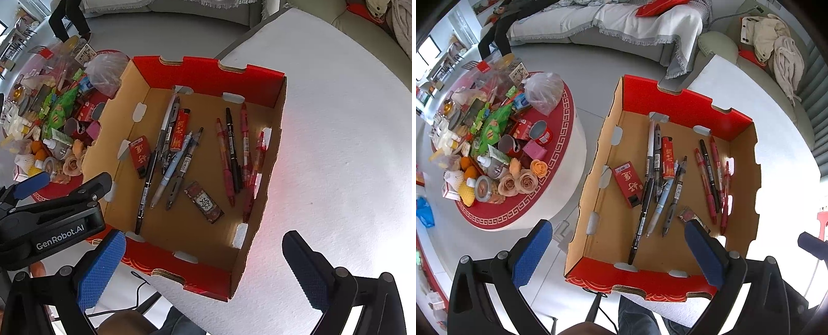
Estimate the camera's range to the point at (x=316, y=87).
Answer: 11.8 inches.
Estimate the camera's range to the small packet @ (x=204, y=202).
Answer: 10.8 inches.
Estimate the camera's range to the point at (x=136, y=159).
Answer: 11.8 inches.
